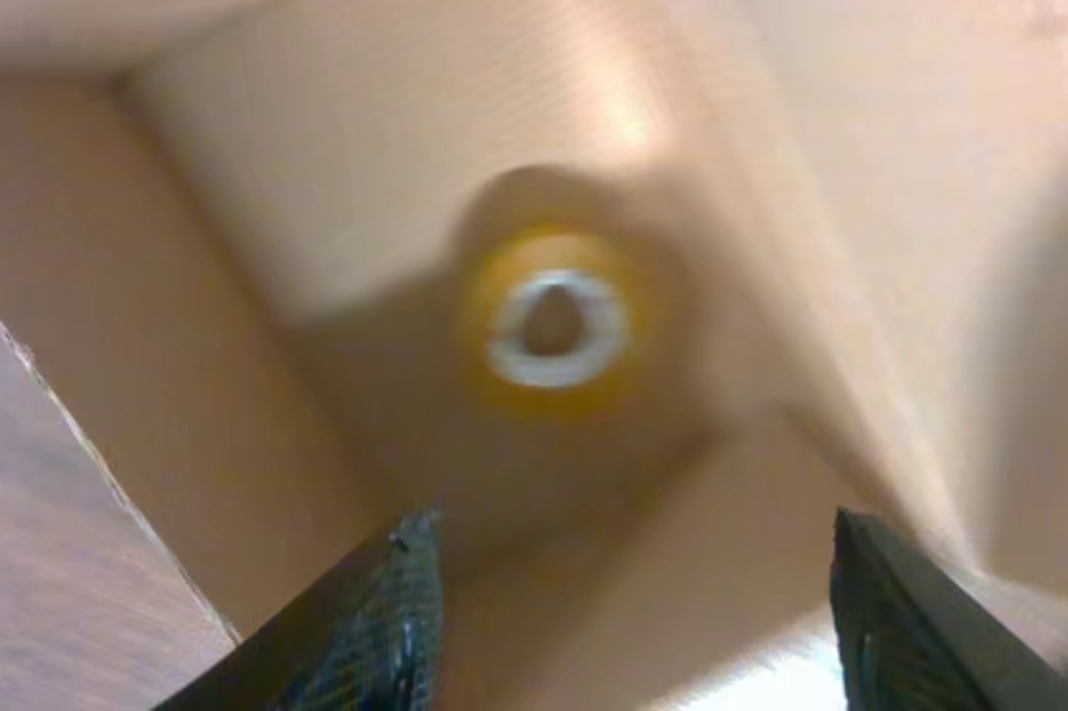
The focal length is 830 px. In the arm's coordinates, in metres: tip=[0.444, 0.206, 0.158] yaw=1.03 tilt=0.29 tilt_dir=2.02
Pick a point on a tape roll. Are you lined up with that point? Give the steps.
Tape roll: pixel (554, 300)
Going straight down, the gripper lands at: (558, 272)
Error right in the image ~ -0.001 m
Error up in the image ~ -0.010 m
Image right, in the arm's axes = (cos(yaw), sin(yaw)) = (cos(1.03), sin(1.03)) = (0.515, 0.857)
Image up, in the arm's axes = (-sin(yaw), cos(yaw)) = (-0.857, 0.515)
Move = error right * image right + error up * image up = -0.001 * (0.515, 0.857) + (-0.010) * (-0.857, 0.515) = (0.008, -0.006) m
Target = tip + move = (0.444, 0.206) + (0.008, -0.006) = (0.452, 0.200) m
Distance to move = sqrt(0.008**2 + (-0.006)**2) = 0.010 m
Lined up (within 0.02 m)? 0.010 < 0.02, so yes
